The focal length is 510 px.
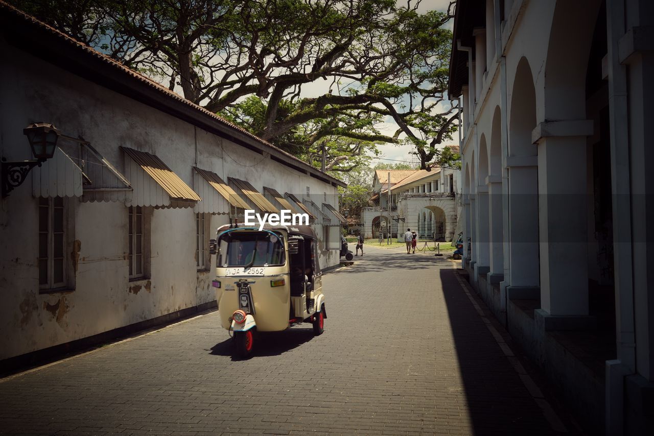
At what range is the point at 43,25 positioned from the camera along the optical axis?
7398 mm

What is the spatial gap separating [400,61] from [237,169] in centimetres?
1160

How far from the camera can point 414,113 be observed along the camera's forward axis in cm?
2538

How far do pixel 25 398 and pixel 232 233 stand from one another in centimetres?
384

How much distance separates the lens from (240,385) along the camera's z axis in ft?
21.5

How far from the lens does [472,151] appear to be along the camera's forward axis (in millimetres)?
19062

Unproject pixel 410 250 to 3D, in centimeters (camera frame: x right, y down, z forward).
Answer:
(695, 274, 4272)

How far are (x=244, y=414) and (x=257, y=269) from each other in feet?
10.7

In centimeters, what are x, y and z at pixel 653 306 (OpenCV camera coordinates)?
(252, 68, 396)

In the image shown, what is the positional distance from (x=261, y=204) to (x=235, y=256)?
667 centimetres

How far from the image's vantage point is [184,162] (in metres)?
12.5

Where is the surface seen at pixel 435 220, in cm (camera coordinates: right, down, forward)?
(1275, 33, 6034)

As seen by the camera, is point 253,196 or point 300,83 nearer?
point 253,196

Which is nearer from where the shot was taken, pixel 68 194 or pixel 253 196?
pixel 68 194

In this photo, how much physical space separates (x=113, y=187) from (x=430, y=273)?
56.3ft

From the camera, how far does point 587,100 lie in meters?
12.3

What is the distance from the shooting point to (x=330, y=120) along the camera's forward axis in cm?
2805

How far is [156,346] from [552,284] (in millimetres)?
6496

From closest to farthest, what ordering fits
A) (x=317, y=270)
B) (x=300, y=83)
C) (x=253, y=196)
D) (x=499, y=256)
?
(x=317, y=270), (x=499, y=256), (x=253, y=196), (x=300, y=83)

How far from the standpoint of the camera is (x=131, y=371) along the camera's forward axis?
7.29 m

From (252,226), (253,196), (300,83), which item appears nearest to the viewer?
(252,226)

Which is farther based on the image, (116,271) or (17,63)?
(116,271)

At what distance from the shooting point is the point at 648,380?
13.0 feet
